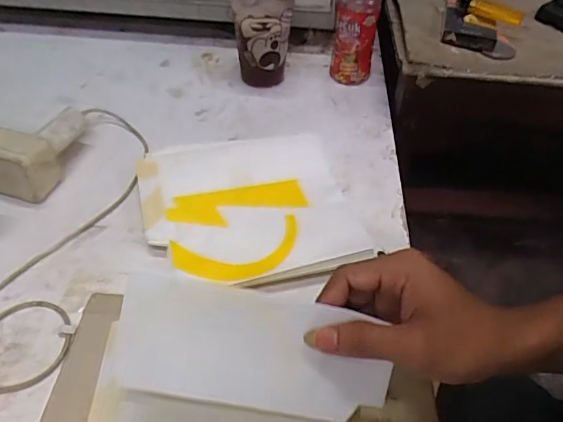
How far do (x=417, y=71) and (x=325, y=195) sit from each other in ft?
0.61

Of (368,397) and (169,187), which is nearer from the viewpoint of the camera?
(368,397)

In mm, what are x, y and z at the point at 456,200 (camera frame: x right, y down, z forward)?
(396, -25, 1125)

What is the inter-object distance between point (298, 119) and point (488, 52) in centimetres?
23.8

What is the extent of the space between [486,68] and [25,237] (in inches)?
20.39

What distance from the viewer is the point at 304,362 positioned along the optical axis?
12.63 inches

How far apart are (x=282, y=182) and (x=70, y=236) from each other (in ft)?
0.69

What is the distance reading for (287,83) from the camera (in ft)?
2.25

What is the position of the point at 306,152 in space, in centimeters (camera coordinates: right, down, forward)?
(2.7, -6.4, 55.0)

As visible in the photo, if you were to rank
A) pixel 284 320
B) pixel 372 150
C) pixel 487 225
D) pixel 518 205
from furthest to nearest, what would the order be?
pixel 487 225 > pixel 518 205 > pixel 372 150 > pixel 284 320

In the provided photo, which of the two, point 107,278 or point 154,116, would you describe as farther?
point 154,116

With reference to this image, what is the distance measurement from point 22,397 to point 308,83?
1.624ft

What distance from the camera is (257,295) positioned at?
316mm

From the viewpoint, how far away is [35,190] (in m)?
0.50

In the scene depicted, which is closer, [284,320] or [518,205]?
[284,320]

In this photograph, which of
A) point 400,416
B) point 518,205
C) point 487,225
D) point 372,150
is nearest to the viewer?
point 400,416

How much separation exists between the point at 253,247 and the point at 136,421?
16.6cm

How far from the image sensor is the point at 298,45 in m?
0.79

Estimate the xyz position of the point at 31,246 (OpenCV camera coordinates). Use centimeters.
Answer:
(-23.3, 3.3, 47.7)

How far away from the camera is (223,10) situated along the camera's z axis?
0.72 meters

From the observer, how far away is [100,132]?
0.60 m

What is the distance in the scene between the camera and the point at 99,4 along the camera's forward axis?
733 mm

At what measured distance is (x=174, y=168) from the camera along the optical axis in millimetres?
514
